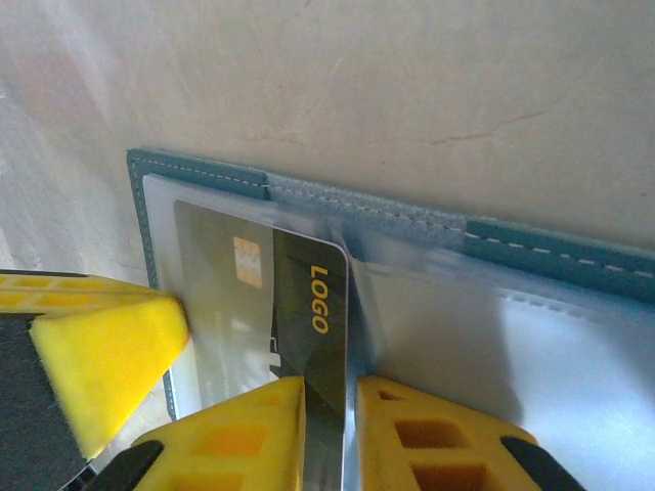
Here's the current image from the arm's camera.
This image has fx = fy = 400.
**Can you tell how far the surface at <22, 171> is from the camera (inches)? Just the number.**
7.3

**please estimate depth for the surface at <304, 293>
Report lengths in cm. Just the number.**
8.4

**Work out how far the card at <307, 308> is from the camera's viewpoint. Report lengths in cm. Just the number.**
8.5

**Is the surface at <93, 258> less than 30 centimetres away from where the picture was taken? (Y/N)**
Y

